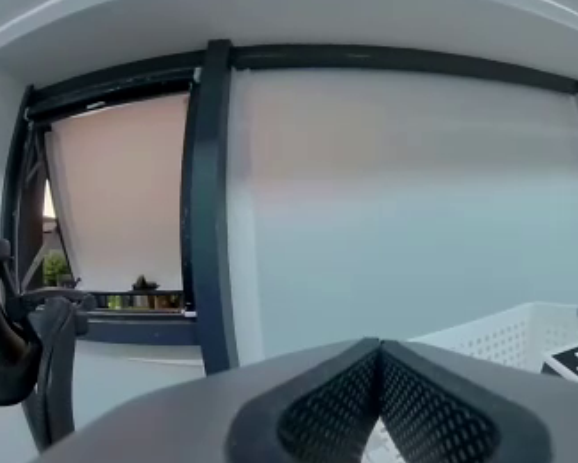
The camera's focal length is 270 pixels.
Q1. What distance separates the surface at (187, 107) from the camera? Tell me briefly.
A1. 85.5 cm from the camera.

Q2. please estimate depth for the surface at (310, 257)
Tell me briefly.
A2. Roughly 82.0 cm.

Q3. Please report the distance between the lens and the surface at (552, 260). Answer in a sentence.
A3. It's roughly 69.3 cm from the lens.

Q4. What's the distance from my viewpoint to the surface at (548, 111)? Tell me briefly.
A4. About 72.2 cm from the camera.

